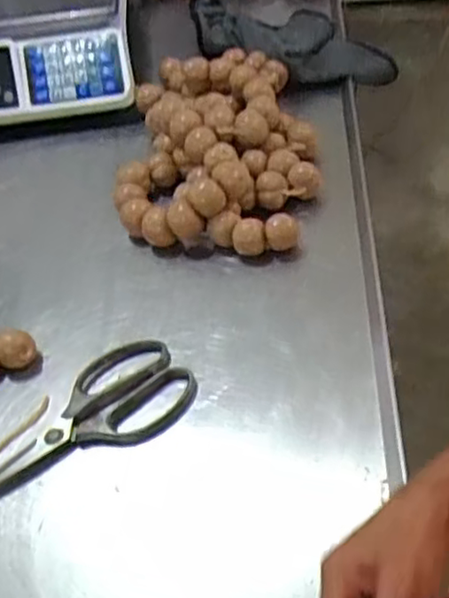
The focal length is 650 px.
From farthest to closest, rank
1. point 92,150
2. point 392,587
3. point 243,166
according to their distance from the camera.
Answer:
1. point 92,150
2. point 243,166
3. point 392,587

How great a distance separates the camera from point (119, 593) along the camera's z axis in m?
0.474

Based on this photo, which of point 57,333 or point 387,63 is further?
point 387,63

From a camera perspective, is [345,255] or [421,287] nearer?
[345,255]

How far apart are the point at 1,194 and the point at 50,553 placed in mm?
446

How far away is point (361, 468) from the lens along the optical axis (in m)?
0.503

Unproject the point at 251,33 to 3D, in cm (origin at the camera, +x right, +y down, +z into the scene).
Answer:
(4.2, -34.6, 92.0)

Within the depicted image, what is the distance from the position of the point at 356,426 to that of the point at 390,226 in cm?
133.5

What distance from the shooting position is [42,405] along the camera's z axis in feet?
1.995

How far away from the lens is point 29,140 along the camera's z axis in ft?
2.774

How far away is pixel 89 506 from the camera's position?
0.526 metres

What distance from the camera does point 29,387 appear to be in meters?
0.622

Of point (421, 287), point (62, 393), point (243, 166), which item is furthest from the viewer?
point (421, 287)

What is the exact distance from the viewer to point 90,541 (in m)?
0.505

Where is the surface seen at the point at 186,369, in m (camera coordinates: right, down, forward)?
(-0.032, 0.066, 0.596)

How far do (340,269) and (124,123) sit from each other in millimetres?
348

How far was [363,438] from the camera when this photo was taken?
1.713 feet

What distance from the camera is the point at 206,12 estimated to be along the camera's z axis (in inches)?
37.32

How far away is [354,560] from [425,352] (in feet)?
3.973

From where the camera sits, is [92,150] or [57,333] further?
[92,150]

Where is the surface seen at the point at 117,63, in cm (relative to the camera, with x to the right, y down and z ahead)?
(-12.0, -27.4, 84.6)

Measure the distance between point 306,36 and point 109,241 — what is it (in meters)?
0.378

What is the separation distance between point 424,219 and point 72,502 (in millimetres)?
1503
